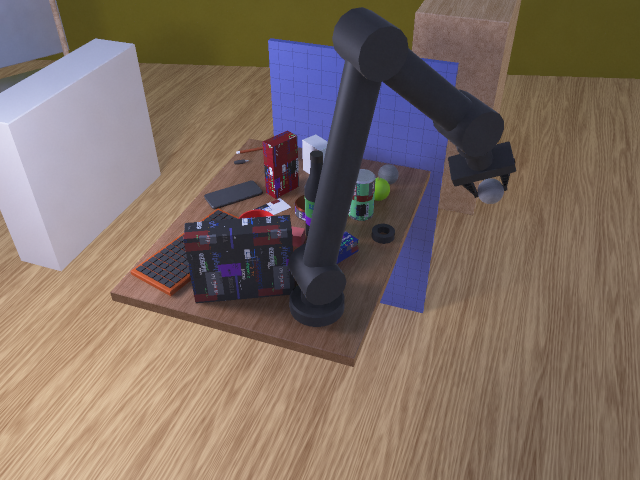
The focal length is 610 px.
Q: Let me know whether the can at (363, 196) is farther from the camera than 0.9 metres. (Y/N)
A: Y.
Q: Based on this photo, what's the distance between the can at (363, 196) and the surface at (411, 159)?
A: About 0.54 metres.
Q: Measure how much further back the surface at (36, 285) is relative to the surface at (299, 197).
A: About 0.94 metres.
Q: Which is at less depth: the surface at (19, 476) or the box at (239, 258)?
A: The box at (239, 258).
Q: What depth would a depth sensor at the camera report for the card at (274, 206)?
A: About 1.63 metres.
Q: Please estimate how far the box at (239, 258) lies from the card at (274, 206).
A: About 0.37 metres.
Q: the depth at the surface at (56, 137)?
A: About 2.42 metres.
